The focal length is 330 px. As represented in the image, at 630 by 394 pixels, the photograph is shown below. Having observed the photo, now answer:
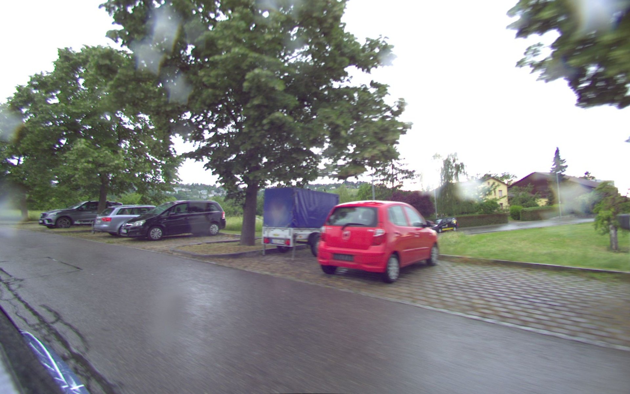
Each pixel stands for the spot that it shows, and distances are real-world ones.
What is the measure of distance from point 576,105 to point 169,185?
2140 cm

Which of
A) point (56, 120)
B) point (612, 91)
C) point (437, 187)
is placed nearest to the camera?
point (612, 91)

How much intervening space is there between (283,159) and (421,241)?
3904 mm

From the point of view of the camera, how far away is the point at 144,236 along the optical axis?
510 inches

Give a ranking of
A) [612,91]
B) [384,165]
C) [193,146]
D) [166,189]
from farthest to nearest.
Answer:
[166,189]
[384,165]
[193,146]
[612,91]

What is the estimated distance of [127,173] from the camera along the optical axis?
1710cm

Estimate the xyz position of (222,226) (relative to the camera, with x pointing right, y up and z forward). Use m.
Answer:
(-4.15, -1.41, 15.47)

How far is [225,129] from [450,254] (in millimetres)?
7599

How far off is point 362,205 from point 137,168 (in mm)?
17722

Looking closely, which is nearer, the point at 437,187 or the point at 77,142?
the point at 77,142

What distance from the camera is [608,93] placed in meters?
4.70

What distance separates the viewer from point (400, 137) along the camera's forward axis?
795 centimetres

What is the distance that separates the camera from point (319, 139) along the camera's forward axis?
8051mm

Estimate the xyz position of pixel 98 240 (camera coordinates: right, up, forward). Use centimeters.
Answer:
(-907, -187, 1402)

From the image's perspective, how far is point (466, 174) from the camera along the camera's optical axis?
49.7 meters

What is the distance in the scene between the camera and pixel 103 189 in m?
19.5

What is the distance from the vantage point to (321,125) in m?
7.81

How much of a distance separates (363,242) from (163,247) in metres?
8.21

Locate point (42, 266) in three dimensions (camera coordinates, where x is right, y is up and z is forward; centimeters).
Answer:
(-650, -167, 796)

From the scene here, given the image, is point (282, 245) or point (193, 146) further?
point (193, 146)

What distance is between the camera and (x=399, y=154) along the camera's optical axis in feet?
33.3

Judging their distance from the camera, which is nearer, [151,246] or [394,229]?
[394,229]

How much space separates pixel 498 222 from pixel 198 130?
2124 inches
